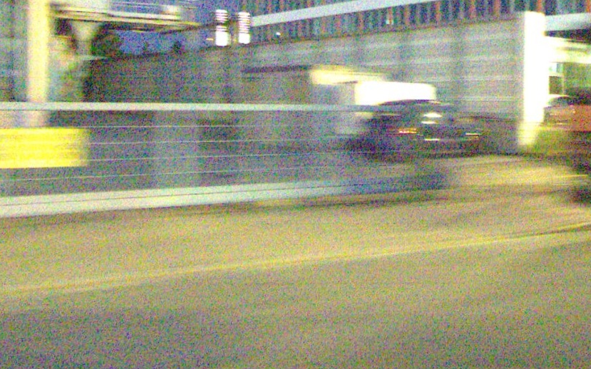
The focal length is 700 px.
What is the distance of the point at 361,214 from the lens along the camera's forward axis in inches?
380

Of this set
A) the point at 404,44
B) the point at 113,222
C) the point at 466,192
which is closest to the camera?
the point at 113,222

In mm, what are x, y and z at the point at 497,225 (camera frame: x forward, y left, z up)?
(9015, -2638, -526)

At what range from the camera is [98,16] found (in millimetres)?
33463

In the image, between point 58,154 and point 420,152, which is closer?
point 58,154

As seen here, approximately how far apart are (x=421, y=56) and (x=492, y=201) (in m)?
13.3

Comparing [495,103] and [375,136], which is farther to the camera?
[495,103]

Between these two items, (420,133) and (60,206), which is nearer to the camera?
(60,206)

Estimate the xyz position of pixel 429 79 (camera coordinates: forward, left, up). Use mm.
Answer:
(22881, -4466, 3354)

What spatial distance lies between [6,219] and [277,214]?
329 cm

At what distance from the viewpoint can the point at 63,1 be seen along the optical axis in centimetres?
3116

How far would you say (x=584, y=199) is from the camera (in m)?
8.00

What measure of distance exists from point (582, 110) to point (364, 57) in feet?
59.2

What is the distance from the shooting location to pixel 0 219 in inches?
362

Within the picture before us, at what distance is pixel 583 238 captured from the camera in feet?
26.8

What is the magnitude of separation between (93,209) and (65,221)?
36 centimetres

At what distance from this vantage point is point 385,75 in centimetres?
2333

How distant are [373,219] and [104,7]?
27470 mm

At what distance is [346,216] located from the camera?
9.46 meters

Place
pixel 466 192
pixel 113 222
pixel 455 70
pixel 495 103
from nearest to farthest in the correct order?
pixel 113 222 → pixel 466 192 → pixel 495 103 → pixel 455 70

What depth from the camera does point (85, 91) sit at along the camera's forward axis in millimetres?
50291

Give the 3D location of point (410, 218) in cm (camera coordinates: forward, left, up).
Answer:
(936, -155, -44)

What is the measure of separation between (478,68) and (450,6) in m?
42.6
